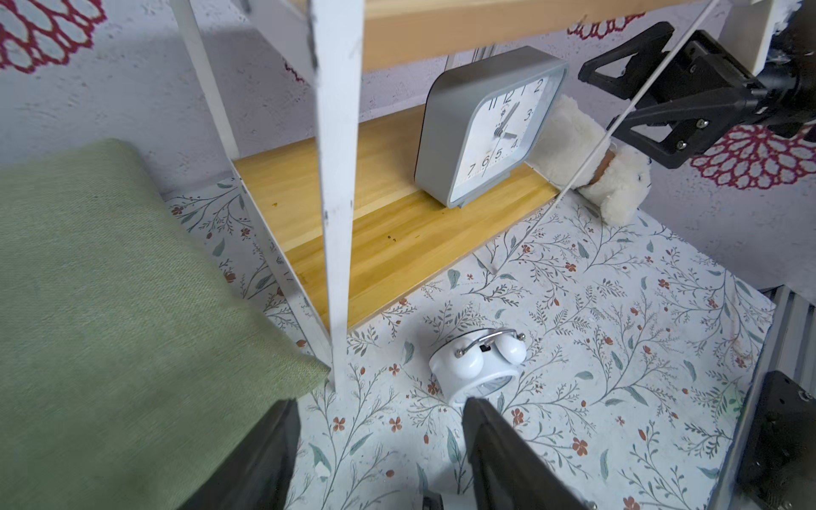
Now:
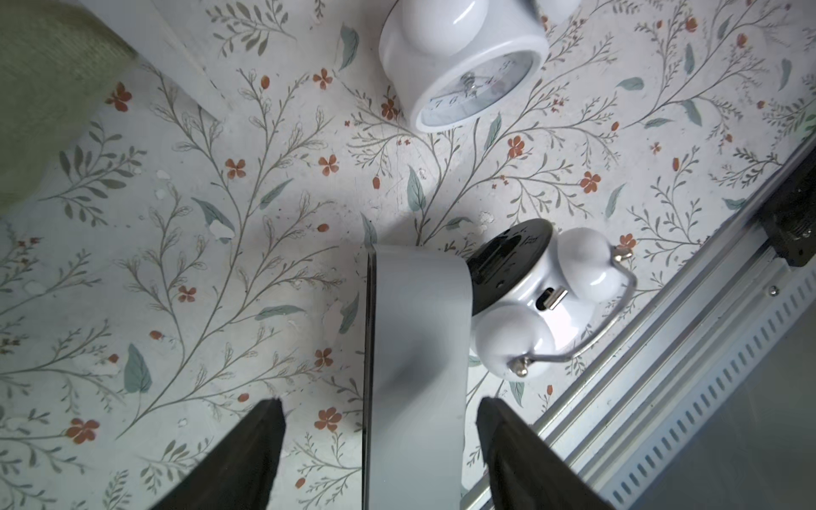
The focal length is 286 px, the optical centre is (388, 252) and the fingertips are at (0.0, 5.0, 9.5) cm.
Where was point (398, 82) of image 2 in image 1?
[440, 379]
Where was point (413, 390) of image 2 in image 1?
out of view
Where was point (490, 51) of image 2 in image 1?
[489, 377]
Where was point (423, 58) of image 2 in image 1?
[456, 377]
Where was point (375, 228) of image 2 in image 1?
[426, 476]
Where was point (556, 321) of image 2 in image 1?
out of view
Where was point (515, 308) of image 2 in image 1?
out of view
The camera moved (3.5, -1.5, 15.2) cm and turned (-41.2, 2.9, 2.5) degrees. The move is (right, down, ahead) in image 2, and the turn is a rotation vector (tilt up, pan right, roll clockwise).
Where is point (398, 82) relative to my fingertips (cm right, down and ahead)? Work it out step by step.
In image 1: (440, 379)
Lens distortion: small, but non-square pixels can throw off triangulation
Depth by eye ≈ 15.7 cm
Right of the camera ≈ 0.5 cm
Down from the camera ≈ -8.8 cm
From the fingertips = (right, down, depth) - fingertips = (0.5, -8.8, 15.7) - (0.0, 5.0, 9.5) = (0.5, -13.8, 6.2) cm
Would the fingertips close on that exact spot? no
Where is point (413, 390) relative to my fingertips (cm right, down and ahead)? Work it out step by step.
In image 1: out of view, so can't triangulate
Depth by eye ≈ 11.6 cm
Right of the camera ≈ 1.0 cm
Down from the camera ≈ 5.3 cm
From the fingertips = (right, down, depth) - fingertips = (1.0, 5.3, 11.6) - (0.0, 5.0, 9.5) = (1.0, 0.3, 2.1) cm
Would the fingertips close on that exact spot? no
